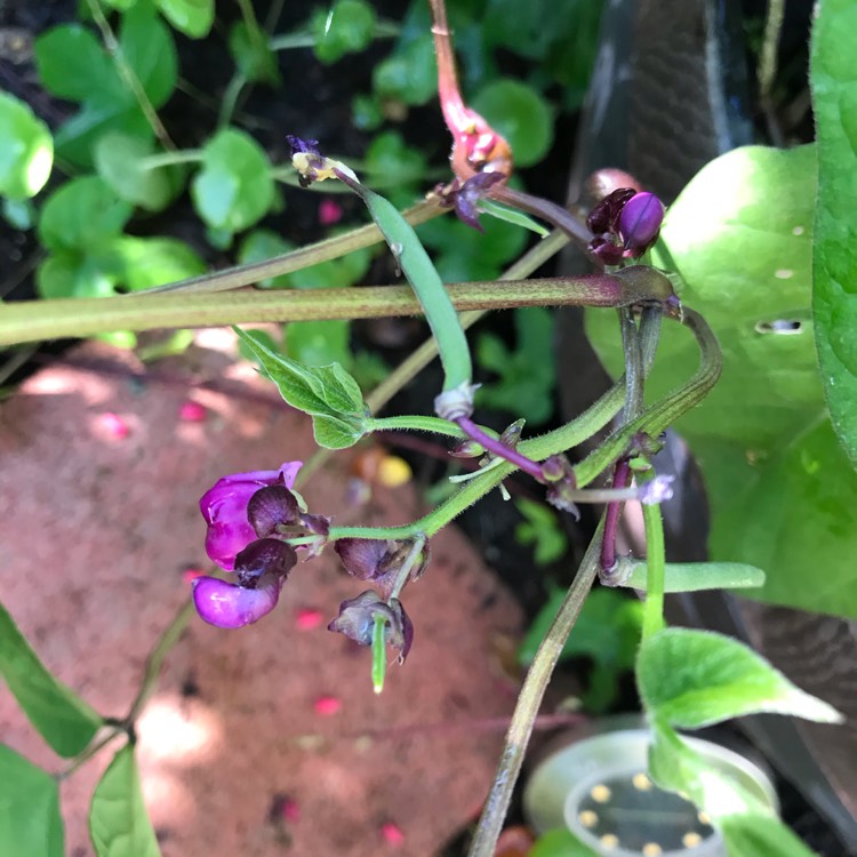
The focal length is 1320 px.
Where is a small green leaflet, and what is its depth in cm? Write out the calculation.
Location: (717, 682)
Opposite edges: (637, 664), (838, 712)
Apparent size = sqrt((838 - 637)**2 + (712 - 664)**2) = 207 px
Real size ~ 3.3 cm
Depth = focal length * real size / apparent size = 1320 * 3.3 / 207 = 21.0 cm
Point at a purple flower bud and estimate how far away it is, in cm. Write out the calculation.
Location: (234, 510)
Opposite edges: (206, 552), (286, 462)
Apparent size = sqrt((286 - 206)**2 + (552 - 462)**2) = 120 px
Real size ~ 2.2 cm
Depth = focal length * real size / apparent size = 1320 * 2.2 / 120 = 24.2 cm
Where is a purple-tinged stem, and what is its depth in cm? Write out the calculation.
Location: (614, 518)
Opposite edges: (605, 574), (623, 458)
Apparent size = sqrt((623 - 605)**2 + (574 - 458)**2) = 117 px
Real size ~ 2.1 cm
Depth = focal length * real size / apparent size = 1320 * 2.1 / 117 = 23.7 cm
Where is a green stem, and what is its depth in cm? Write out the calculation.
Location: (654, 569)
Opposite edges: (641, 474), (654, 633)
Apparent size = sqrt((654 - 641)**2 + (633 - 474)**2) = 160 px
Real size ~ 2.9 cm
Depth = focal length * real size / apparent size = 1320 * 2.9 / 160 = 23.9 cm
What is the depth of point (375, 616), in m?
0.221
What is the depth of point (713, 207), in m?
0.302
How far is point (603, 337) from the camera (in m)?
0.329
